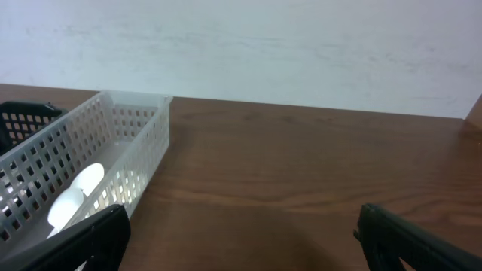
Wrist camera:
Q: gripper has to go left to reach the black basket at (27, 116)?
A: yes
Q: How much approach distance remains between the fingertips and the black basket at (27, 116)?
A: 26 cm ahead.
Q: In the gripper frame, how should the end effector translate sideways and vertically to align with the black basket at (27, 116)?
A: Go 31 cm to the left and 5 cm down.
